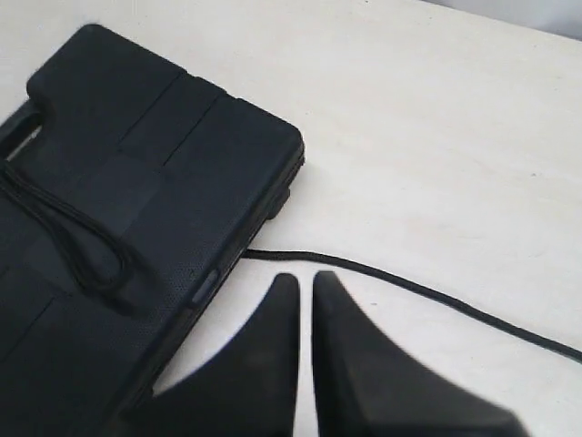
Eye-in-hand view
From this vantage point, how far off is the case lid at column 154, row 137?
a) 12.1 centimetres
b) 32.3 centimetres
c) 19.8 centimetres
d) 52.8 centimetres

b)

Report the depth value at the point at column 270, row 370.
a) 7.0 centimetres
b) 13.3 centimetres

a)

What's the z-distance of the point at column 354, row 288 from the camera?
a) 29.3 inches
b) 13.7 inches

b)

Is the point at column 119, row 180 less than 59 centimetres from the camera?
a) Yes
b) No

a)

